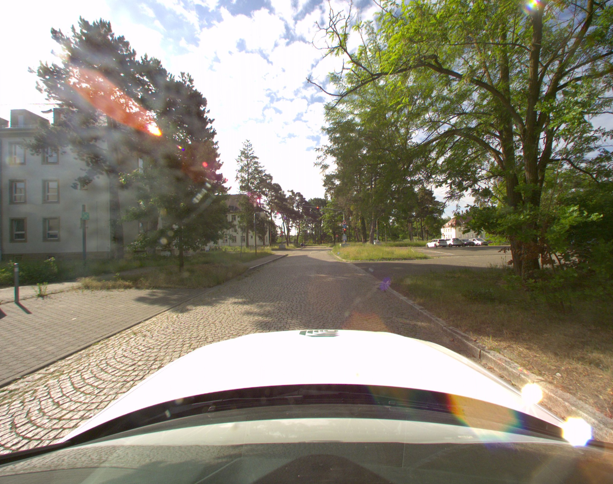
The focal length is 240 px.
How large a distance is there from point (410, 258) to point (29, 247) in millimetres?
33540

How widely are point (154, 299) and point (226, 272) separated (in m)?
3.79

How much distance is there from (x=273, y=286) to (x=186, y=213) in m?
5.88

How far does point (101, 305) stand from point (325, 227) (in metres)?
63.6

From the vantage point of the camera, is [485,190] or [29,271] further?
[29,271]

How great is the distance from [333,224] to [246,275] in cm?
5568

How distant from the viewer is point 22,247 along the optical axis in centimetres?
2276

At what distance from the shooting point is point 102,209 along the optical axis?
73.6 ft

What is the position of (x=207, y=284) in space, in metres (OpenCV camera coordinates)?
(-3.78, 1.63, 9.37)

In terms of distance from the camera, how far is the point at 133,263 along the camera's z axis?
15730mm

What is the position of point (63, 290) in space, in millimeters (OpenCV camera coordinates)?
(-8465, 1670, 8724)

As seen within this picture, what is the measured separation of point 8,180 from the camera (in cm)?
2277

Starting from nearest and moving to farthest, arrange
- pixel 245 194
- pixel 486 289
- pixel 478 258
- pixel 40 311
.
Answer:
pixel 486 289
pixel 40 311
pixel 478 258
pixel 245 194

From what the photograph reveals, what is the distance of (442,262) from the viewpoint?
1429 centimetres

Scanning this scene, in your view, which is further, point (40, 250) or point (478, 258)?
point (40, 250)

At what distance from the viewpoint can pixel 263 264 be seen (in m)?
17.2

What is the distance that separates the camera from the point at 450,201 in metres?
8.47

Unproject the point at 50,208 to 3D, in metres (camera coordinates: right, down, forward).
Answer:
(-23.22, -3.00, 22.65)

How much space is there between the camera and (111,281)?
9.96 metres

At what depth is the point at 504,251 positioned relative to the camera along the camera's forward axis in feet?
14.1

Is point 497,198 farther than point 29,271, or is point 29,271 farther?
point 29,271

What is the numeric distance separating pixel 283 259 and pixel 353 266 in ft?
29.7

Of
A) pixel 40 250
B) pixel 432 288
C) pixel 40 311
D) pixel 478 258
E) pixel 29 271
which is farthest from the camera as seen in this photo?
pixel 40 250
